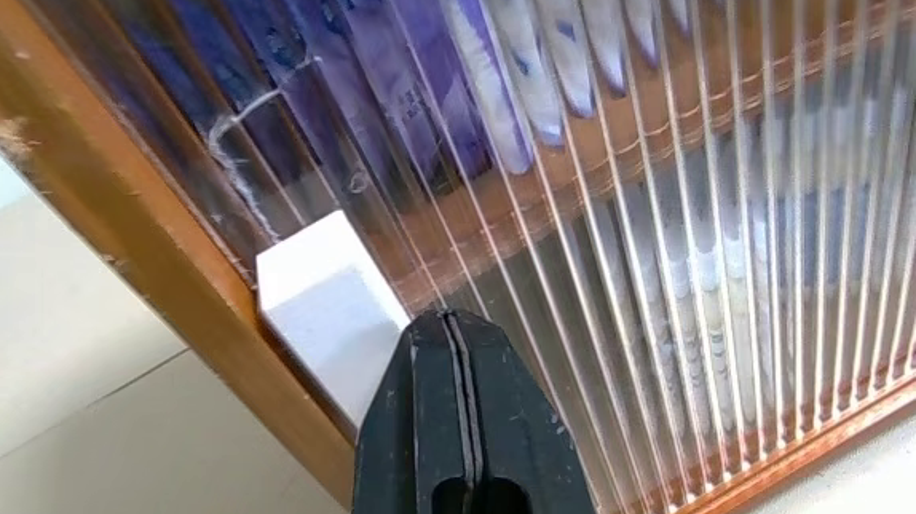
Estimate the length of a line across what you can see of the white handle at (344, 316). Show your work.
True size ≈ 1.8 cm
Edges: (291, 350), (390, 288)
Apparent size = sqrt((390 - 291)^2 + (350 - 288)^2) = 117 px
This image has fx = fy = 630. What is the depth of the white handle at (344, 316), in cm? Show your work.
Distance from the camera = focal length * true size / apparent size = 630 * 1.8 / 117 = 9.7 cm
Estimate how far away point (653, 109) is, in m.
0.11
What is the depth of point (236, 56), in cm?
8.9
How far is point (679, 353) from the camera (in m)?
0.15
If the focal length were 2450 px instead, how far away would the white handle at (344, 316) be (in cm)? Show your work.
Distance from the camera = focal length * true size / apparent size = 2450 * 1.8 / 117 = 37.7 cm
